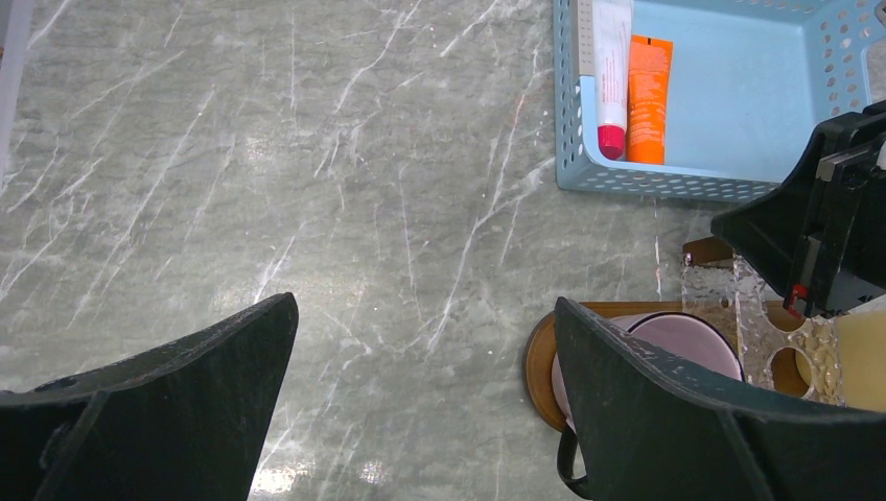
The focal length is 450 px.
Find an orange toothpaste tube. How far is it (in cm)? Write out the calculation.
Location: (650, 49)
Endpoints: (628, 98), (665, 101)
Span in the image = √((665 - 628)² + (101 - 98)²) = 37 px
Physical span ≈ 3.1 cm
Distance = focal length · physical span / span in the image = 450 · 3.1 / 37 = 37.7 cm
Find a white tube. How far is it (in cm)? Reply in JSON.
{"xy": [610, 129], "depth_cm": 36.5}
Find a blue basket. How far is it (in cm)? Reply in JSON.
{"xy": [767, 67], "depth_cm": 43.7}
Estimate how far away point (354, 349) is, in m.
0.336
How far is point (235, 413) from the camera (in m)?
0.107
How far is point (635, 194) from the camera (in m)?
0.394
